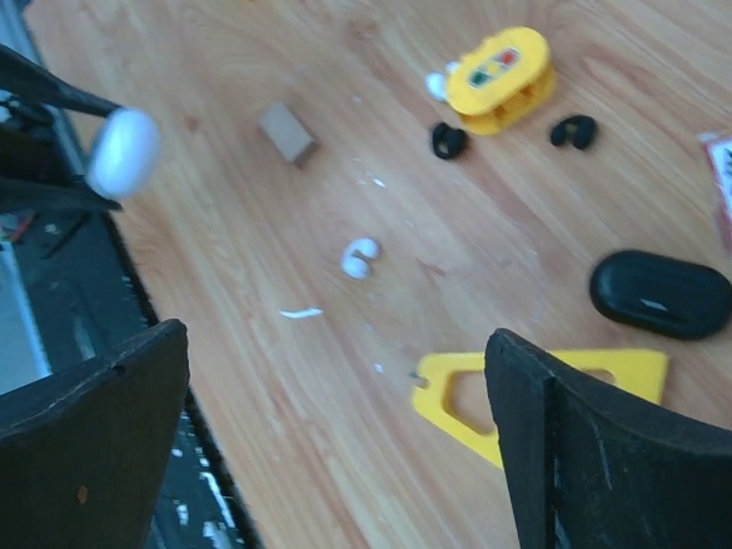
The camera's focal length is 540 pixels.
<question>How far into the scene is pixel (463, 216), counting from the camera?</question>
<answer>34.1 cm</answer>
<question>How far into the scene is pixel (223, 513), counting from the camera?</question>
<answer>38.0 cm</answer>
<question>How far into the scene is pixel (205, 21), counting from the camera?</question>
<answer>48.3 cm</answer>
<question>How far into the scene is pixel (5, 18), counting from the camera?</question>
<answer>63.9 cm</answer>
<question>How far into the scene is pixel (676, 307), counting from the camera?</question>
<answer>26.0 cm</answer>
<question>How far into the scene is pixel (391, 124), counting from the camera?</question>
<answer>37.7 cm</answer>
